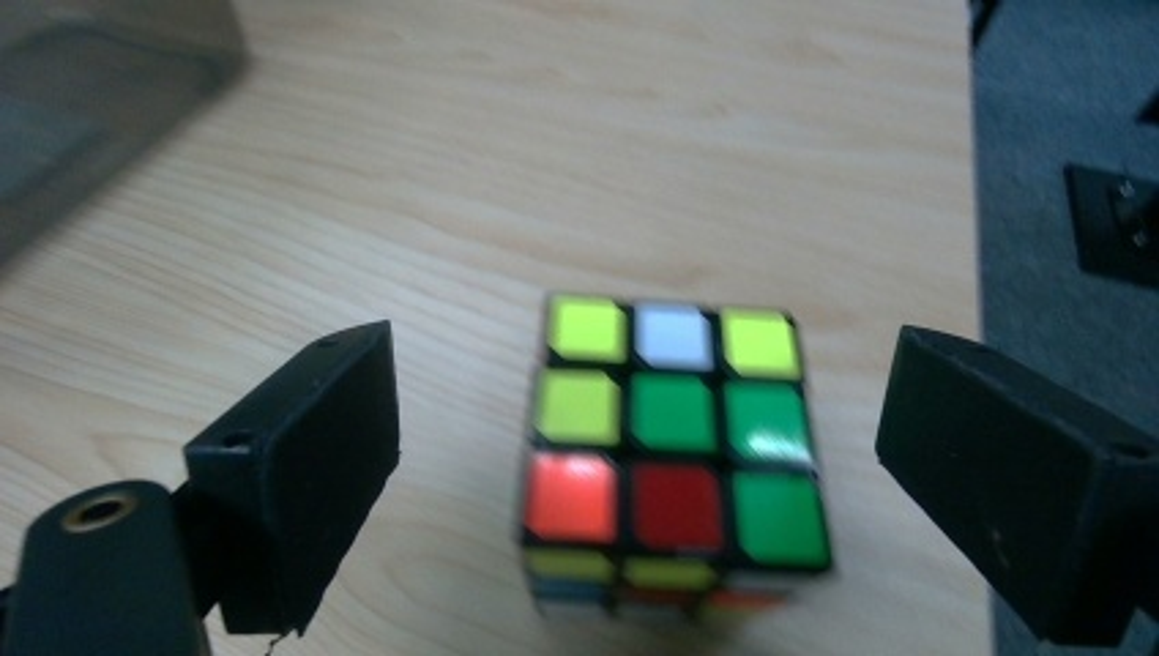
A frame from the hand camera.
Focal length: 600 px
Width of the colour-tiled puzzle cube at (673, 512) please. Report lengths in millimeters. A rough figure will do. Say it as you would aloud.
fifty-four millimetres
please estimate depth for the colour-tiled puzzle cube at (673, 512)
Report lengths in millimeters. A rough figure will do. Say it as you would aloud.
one hundred seven millimetres
